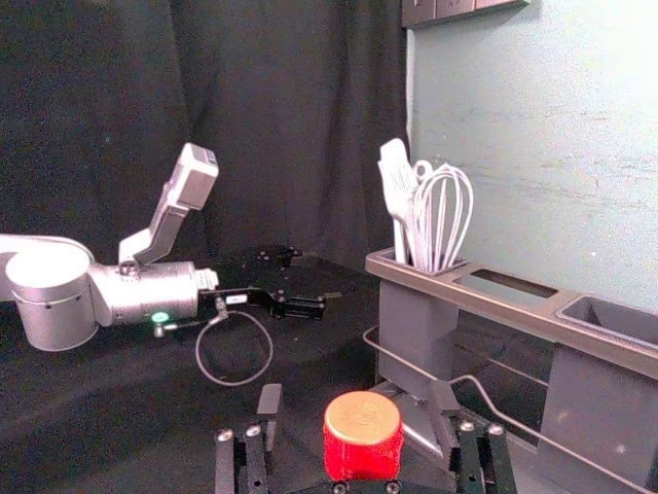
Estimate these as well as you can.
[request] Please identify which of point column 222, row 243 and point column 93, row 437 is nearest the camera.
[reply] point column 93, row 437
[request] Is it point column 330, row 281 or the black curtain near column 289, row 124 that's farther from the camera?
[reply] black curtain near column 289, row 124
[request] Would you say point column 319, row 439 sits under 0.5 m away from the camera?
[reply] Yes
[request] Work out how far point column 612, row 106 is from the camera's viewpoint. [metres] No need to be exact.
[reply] 0.66
